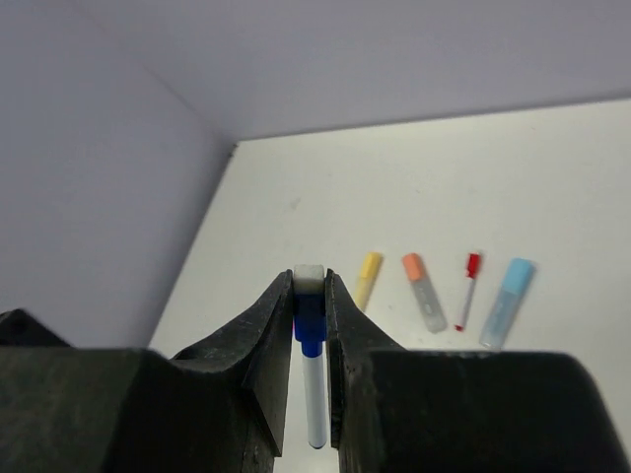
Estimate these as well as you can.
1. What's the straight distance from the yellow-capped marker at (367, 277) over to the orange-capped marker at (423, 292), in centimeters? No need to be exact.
9cm.
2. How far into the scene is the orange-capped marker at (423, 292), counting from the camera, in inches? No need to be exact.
21in.
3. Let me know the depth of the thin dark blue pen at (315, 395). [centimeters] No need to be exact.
17cm.
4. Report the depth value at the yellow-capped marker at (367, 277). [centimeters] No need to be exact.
59cm.
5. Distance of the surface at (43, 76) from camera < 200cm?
Yes.
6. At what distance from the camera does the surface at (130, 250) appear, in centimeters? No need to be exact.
79cm.
